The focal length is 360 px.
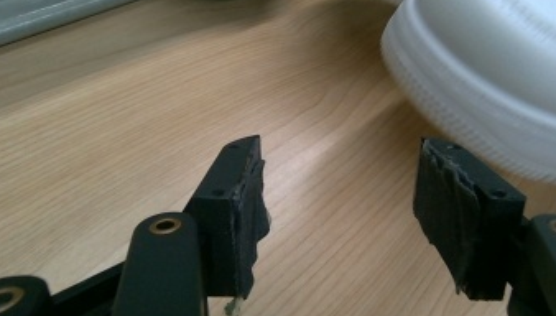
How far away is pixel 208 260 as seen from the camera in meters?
0.08

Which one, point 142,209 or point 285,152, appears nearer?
point 142,209

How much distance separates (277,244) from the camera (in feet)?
0.54

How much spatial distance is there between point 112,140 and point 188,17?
0.314 ft

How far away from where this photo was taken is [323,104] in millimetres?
211

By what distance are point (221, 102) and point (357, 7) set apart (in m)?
0.14

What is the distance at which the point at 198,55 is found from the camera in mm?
212

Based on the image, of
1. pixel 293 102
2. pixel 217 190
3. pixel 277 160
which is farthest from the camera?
pixel 293 102

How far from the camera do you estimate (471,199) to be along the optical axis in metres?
0.07

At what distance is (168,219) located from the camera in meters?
0.07

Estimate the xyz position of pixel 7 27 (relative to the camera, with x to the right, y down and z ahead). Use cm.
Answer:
(-13.4, -6.5, 18.8)

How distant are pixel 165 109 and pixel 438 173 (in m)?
0.15

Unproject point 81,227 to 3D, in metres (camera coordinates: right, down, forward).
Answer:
(-0.082, 0.029, 0.155)

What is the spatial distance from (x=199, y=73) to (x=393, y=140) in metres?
0.12

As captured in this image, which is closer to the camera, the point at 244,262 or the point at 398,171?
the point at 244,262

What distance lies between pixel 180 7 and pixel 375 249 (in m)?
0.18

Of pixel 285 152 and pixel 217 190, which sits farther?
pixel 285 152

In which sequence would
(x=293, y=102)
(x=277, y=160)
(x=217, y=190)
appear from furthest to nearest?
(x=293, y=102), (x=277, y=160), (x=217, y=190)

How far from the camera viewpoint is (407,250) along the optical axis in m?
0.17

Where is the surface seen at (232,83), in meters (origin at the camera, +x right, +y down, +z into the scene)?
(-0.025, -0.043, 0.207)

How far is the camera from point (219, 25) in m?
0.23

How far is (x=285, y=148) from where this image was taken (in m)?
0.19
